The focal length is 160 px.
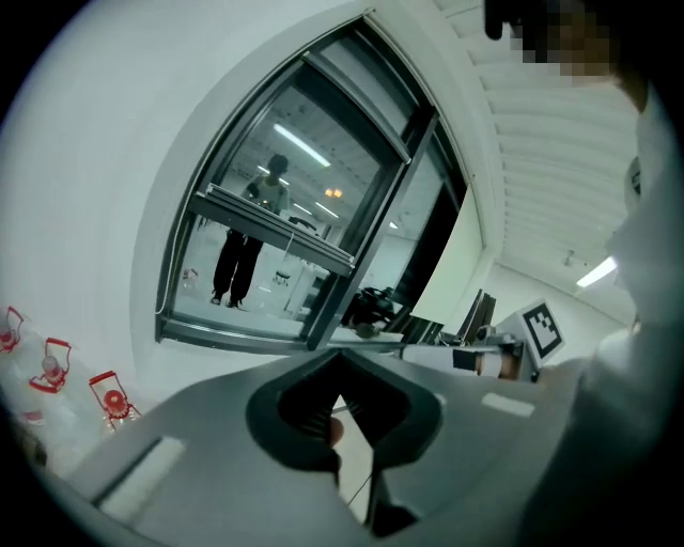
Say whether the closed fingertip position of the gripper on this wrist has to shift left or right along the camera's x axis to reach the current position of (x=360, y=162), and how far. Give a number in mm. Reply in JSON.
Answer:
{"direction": "right", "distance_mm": 104}

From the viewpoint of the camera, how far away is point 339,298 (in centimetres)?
89.0

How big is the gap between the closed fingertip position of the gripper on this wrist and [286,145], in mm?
778

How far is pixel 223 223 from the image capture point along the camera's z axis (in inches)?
20.03

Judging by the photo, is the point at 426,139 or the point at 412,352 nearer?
the point at 412,352

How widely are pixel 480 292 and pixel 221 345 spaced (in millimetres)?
3324

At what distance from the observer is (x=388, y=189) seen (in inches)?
32.34

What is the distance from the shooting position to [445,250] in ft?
4.32

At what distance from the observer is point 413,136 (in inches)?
32.62

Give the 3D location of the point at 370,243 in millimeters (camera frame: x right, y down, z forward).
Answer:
(165, -158, 860)

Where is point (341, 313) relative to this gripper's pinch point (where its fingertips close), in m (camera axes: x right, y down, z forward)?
(0.001, 0.185, 0.798)

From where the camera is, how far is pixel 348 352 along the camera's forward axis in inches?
3.75

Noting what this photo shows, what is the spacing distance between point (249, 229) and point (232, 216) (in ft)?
0.26

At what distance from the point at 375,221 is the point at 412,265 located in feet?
2.86

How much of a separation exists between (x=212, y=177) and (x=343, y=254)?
0.66m

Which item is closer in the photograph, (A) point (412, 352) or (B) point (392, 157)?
(A) point (412, 352)

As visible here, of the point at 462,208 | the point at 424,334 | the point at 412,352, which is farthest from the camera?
the point at 424,334

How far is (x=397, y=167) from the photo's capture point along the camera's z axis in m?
0.82

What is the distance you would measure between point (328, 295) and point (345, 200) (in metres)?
0.54

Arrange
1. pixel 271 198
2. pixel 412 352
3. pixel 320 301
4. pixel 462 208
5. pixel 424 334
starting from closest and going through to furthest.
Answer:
pixel 412 352, pixel 271 198, pixel 320 301, pixel 462 208, pixel 424 334

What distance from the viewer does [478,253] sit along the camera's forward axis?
2.13 m

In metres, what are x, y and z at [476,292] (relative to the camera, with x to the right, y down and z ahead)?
(2.267, 0.335, 2.217)

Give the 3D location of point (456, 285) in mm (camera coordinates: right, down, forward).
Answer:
(1558, 183, 1877)

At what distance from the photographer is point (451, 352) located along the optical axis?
0.13 meters

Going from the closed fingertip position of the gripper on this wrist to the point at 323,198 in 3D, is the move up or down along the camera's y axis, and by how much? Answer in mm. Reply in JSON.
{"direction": "up", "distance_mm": 414}

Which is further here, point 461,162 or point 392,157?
point 461,162

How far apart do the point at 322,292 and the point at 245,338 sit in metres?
0.50
